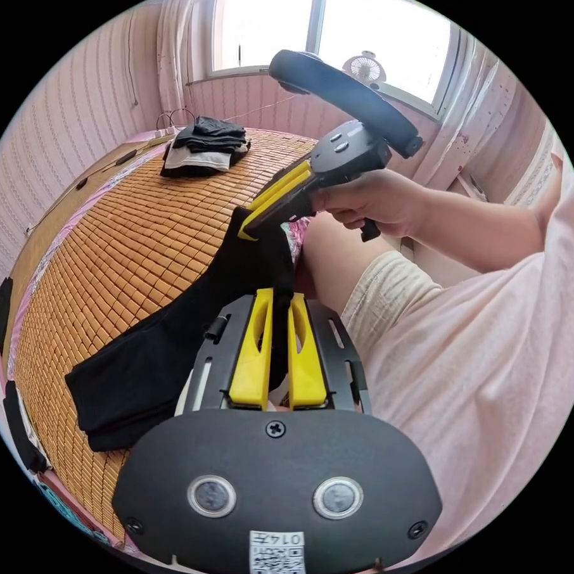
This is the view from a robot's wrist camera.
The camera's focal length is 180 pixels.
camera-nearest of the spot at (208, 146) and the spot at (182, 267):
The spot at (182, 267).
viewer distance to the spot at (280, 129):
1.180 m.
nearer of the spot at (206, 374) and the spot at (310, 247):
The spot at (206, 374).
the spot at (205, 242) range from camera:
0.399 m.
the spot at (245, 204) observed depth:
0.471 m.
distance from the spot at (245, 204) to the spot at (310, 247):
0.229 m.
